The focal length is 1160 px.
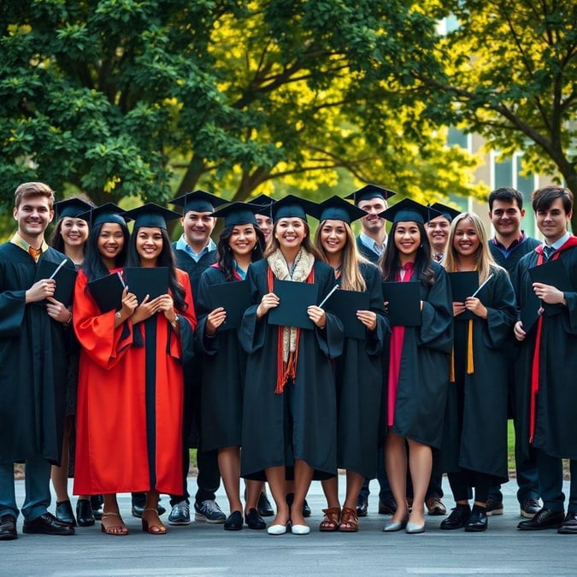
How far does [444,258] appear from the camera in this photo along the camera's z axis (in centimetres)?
833

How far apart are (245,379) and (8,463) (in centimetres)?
169

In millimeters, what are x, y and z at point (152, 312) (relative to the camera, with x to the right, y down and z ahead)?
(-921, 162, 7871)

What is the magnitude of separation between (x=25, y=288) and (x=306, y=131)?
37.2ft

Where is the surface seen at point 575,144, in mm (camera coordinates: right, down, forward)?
(4408, -2217, 17828)

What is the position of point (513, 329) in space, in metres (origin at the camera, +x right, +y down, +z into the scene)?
(1.59, 0.29, 8.23)

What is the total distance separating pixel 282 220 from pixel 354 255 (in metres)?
0.56

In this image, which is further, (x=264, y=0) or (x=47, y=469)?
(x=264, y=0)

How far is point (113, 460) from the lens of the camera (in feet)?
25.5

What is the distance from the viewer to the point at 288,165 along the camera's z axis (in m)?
19.1

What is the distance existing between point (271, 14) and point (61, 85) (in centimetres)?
318

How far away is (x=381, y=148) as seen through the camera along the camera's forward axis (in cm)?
1856

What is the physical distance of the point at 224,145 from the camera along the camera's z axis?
14.9m

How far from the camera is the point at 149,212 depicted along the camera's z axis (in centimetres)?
810

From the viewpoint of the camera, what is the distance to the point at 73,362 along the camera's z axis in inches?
325

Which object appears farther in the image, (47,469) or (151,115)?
(151,115)

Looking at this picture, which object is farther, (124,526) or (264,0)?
(264,0)

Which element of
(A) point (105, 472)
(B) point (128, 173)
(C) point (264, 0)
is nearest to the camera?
(A) point (105, 472)

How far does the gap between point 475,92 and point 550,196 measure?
8203mm

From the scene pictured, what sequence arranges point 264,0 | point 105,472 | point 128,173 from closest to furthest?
point 105,472
point 128,173
point 264,0

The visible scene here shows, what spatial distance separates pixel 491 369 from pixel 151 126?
754 cm

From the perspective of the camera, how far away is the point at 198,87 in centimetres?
1456

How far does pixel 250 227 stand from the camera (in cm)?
838
